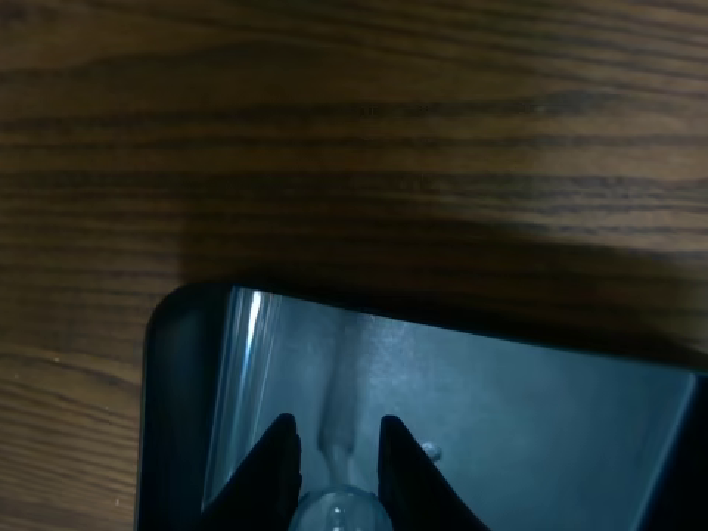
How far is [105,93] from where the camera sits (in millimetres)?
155

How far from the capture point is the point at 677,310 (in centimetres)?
16.2

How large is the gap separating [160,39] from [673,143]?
165 millimetres

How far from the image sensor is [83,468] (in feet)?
0.628

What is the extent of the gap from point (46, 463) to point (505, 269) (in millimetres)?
198

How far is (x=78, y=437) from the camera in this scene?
0.616 ft

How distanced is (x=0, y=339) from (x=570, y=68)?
8.82 inches

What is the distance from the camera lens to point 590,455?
0.173 m

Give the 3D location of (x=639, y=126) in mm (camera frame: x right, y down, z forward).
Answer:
(88, -43, 150)

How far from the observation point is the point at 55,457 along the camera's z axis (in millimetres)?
191

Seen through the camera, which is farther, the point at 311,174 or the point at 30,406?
the point at 30,406

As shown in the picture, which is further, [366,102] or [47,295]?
[47,295]

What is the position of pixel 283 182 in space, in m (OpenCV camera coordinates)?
(-0.023, -0.028, 0.159)

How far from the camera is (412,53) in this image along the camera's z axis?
0.148 metres

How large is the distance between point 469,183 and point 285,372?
0.090 meters

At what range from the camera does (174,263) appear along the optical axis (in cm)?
16.8

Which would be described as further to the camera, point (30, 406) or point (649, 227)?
point (30, 406)
